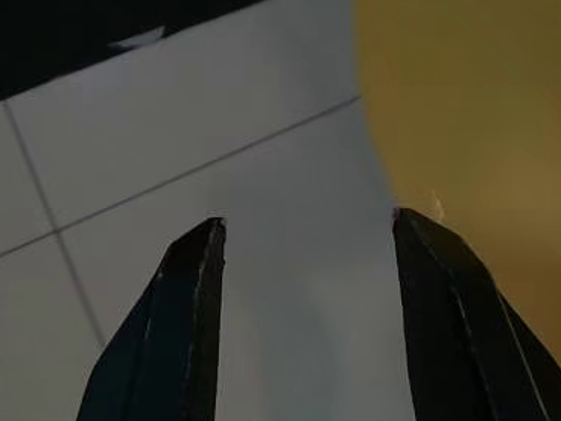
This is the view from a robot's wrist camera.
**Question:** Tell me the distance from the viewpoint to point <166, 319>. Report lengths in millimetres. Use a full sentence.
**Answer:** From the viewpoint of this photo, point <166, 319> is 82 mm away.

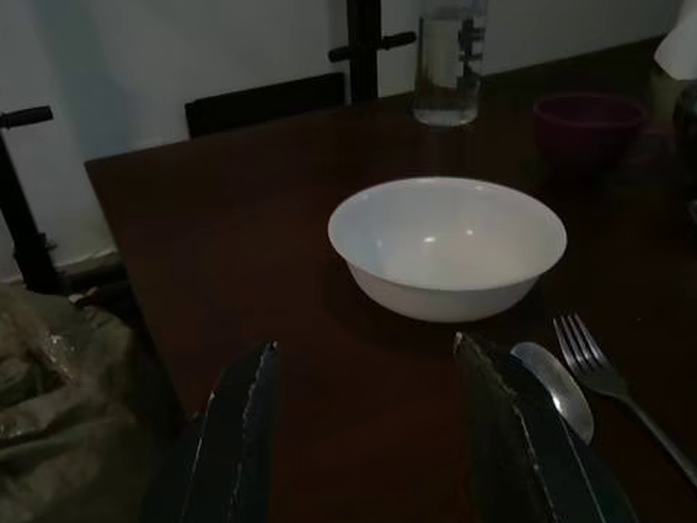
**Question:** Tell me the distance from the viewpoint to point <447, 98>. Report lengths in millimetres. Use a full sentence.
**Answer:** From the viewpoint of this photo, point <447, 98> is 698 mm away.

